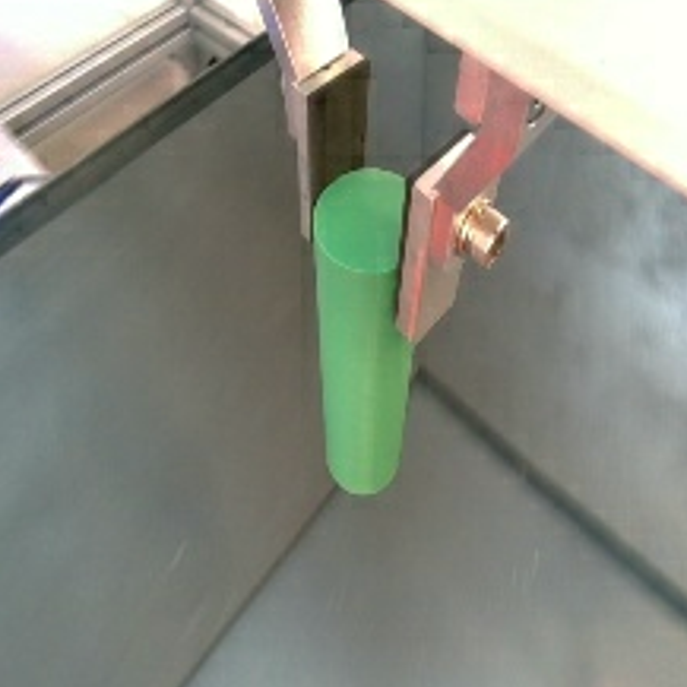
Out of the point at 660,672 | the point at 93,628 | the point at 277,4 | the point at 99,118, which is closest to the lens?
the point at 277,4

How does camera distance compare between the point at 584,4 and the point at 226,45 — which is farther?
the point at 226,45

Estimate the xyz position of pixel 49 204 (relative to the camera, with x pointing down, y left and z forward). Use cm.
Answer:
(-5.7, 16.0, 26.9)

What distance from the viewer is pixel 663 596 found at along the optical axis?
1.075 feet

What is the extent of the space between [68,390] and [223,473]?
97mm

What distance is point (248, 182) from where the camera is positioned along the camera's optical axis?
324 mm

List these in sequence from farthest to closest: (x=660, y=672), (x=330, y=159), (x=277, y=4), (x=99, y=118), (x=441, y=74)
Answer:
1. (x=99, y=118)
2. (x=441, y=74)
3. (x=660, y=672)
4. (x=330, y=159)
5. (x=277, y=4)

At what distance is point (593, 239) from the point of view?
0.35 m

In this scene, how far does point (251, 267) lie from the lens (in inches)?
12.76

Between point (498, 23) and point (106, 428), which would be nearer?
point (498, 23)

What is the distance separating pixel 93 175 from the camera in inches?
11.09

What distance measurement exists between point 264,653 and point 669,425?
11.31 inches

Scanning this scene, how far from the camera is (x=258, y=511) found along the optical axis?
0.33m

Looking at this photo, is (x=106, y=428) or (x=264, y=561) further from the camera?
(x=264, y=561)

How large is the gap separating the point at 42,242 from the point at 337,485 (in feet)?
0.73

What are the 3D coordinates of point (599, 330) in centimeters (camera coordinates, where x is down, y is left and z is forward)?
(-0.6, -17.8, 34.3)

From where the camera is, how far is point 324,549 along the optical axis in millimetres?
346

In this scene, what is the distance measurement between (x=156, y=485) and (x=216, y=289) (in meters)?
0.10

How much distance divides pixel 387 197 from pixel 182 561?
231 millimetres

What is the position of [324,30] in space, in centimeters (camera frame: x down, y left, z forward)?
(-6.1, 0.5, 13.0)

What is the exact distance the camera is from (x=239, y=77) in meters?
0.33

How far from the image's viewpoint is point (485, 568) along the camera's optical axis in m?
0.34

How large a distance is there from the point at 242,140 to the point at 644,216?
0.886 ft
